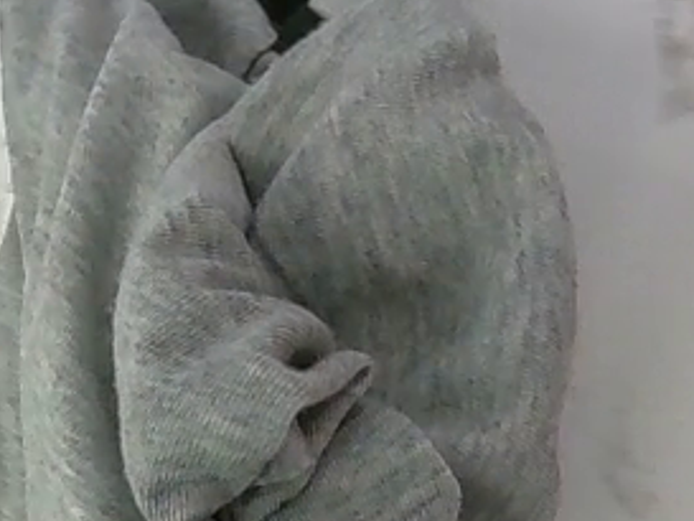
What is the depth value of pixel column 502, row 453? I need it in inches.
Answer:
5.8 inches
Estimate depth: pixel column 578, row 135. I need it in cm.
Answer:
29.3 centimetres
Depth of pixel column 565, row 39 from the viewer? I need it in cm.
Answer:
29.5 centimetres
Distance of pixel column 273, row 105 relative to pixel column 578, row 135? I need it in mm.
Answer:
144 millimetres
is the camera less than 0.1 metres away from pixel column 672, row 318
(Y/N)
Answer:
N
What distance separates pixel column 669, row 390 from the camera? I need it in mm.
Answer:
285 millimetres
